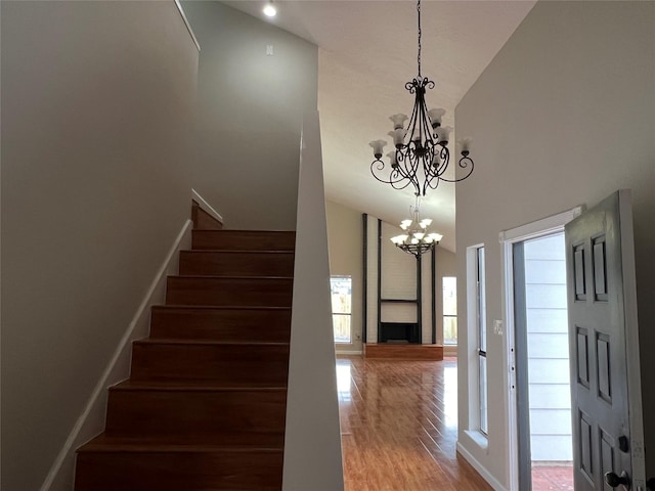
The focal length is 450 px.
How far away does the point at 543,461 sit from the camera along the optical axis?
3865mm

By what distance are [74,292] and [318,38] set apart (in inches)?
153

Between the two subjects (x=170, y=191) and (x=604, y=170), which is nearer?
(x=604, y=170)

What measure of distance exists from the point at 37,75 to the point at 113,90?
0.56 metres

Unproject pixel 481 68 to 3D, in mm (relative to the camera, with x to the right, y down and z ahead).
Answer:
(1297, -1495, 3820)

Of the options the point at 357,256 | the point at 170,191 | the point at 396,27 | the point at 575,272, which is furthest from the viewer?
the point at 357,256

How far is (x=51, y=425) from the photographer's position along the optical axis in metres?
1.62

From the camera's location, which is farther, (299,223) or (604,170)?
(604,170)

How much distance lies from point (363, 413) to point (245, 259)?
3.59 meters

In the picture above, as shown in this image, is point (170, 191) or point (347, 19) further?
point (347, 19)

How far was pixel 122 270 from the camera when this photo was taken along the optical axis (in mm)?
2182

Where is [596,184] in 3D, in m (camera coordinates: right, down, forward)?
(1.38, -0.31, 2.33)

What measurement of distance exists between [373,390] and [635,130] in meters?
5.95

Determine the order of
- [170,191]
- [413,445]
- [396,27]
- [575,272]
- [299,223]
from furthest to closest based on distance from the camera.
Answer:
[413,445] → [396,27] → [170,191] → [575,272] → [299,223]

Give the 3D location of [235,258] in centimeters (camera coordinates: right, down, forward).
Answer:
(-60, 8, 298)

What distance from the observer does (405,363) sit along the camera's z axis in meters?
10.2

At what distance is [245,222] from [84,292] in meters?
3.02

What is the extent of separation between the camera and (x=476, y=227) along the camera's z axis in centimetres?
404

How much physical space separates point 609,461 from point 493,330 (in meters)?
1.84

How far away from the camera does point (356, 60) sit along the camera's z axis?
455cm

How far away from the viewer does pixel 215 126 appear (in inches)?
190

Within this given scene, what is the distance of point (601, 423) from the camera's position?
191 cm

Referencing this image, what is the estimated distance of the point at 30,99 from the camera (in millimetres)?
1436
